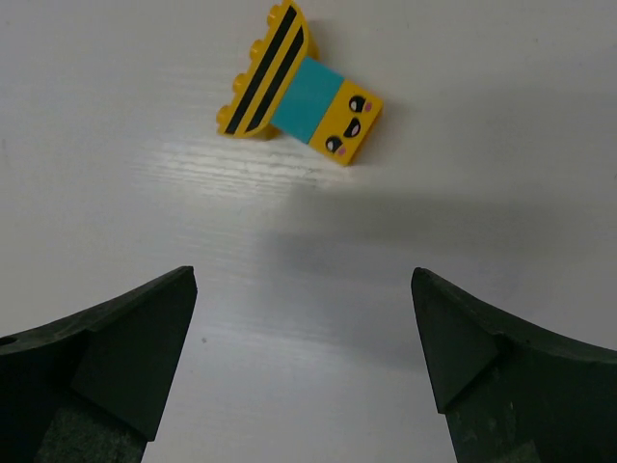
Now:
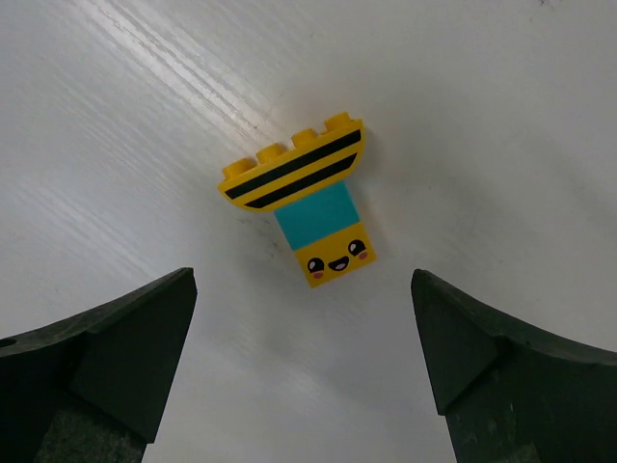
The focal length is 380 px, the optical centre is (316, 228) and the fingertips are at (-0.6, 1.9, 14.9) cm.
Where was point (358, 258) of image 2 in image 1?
[364, 112]
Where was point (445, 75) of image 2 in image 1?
out of view
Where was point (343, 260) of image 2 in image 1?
[355, 123]
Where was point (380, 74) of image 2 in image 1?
out of view
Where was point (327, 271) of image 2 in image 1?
[346, 142]
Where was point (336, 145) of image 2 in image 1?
[282, 31]
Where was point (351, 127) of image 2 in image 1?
[284, 9]
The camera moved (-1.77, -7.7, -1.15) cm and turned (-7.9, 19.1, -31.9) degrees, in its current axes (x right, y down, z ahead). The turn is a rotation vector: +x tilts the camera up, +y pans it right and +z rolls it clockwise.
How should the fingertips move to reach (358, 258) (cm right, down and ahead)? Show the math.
In image 1: (364, 112)
Lens distortion: small
With the camera's turn undone = (364, 112) rotated by (7.9, -19.1, 31.9) degrees = (313, 67)
Disparity in y = 67 - 258 = -191 px
Pixels from centre = 67 - 228 = -161 px
Depth = (focal length * move down - pixels from centre * move ahead) / disparity = (380 * (-7.7) - (-161) * (-1.15)) / (-191) = (-2926 - 185.15) / (-191) = -3111.15 / (-191) = 16.3 cm
Right of the camera = (x - centre x) * depth / focal length = (358 - 316) * 16.3 / 380 = 1.8 cm
Down from the camera = (y - centre y) * depth / focal length = (258 - 228) * 16.3 / 380 = 1.3 cm
From the fingertips = (right, down, depth) - fingertips = (1.8, 1.3, 16.3) - (-0.6, 1.9, 14.9) = (2.4, -0.6, 1.4) cm
Between the fingers? maybe
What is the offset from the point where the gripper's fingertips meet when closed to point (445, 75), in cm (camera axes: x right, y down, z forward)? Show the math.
In image 1: out of view, so can't triangulate
Depth ~ 17.4 cm
Right of the camera = (x - centre x) * depth / focal length = (445 - 316) * 17.4 / 380 = 5.9 cm
Down from the camera = (y - centre y) * depth / focal length = (75 - 228) * 17.4 / 380 = -7.0 cm
From the fingertips = (right, down, depth) - fingertips = (5.9, -7.0, 17.4) - (-0.6, 1.9, 14.9) = (6.5, -8.9, 2.5) cm
Between the fingers? no
